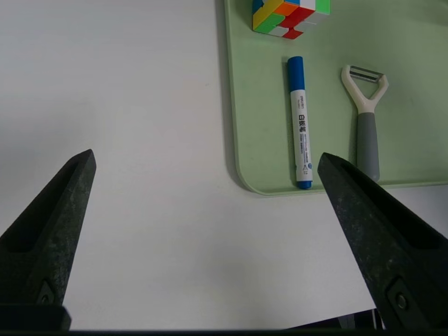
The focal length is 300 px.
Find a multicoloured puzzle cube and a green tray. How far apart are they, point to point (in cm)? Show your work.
Multicoloured puzzle cube: pixel (285, 17), depth ≈ 30.3 cm
Green tray: pixel (401, 38), depth ≈ 40.1 cm
Offset in the image plane ≈ 19.2 cm
Depth offset = 40.1 − 30.3 = 9.8 cm
Total distance = √(offset in the image plane² + depth offset²) = √(19.2² + 9.8²) = 21.6 cm
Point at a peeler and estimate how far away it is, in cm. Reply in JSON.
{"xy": [368, 164], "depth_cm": 34.1}
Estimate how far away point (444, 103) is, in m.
0.416
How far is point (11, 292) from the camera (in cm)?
6.4
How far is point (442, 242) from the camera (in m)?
0.077
